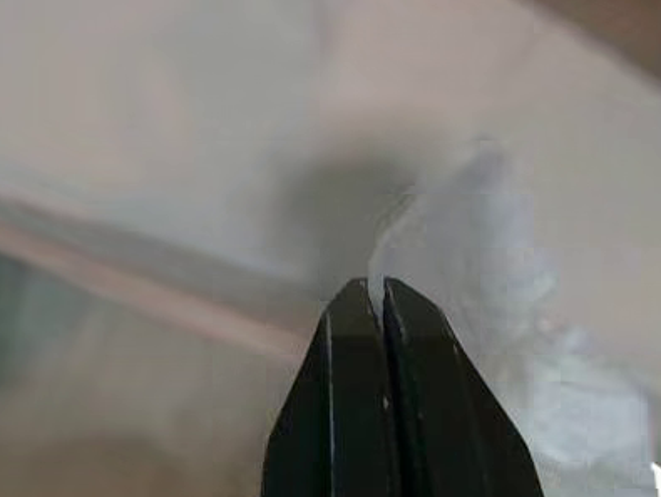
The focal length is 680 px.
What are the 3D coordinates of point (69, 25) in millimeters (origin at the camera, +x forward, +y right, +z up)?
(333, -132, 112)

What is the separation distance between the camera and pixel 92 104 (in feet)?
1.10

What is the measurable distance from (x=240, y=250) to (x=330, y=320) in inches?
8.77

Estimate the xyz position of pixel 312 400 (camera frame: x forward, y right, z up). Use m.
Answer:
(0.079, -0.002, -0.018)

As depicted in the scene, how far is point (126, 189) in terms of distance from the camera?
14.07 inches

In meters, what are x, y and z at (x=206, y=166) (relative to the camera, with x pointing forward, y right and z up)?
(0.304, -0.056, 0.037)

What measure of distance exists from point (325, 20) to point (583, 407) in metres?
0.20

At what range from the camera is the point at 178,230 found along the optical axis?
340 mm

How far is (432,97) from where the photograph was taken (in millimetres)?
265

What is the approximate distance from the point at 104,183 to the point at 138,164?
0.154 feet

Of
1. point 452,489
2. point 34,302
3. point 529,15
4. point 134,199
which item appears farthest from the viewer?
point 34,302

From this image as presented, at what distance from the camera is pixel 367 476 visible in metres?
0.07

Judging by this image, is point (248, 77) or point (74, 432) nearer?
point (248, 77)

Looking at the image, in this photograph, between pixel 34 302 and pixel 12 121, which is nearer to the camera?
pixel 12 121

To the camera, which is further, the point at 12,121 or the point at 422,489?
the point at 12,121

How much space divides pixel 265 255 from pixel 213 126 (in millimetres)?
62

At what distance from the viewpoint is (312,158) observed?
0.28m

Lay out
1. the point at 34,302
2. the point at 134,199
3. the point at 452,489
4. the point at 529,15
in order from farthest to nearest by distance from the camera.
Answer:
1. the point at 34,302
2. the point at 134,199
3. the point at 529,15
4. the point at 452,489

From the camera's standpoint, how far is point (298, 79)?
11.17 inches

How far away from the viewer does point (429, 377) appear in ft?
0.26

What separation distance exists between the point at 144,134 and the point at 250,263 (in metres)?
0.08

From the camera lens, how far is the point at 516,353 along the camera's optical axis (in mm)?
139

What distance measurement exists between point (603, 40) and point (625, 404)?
0.494 ft
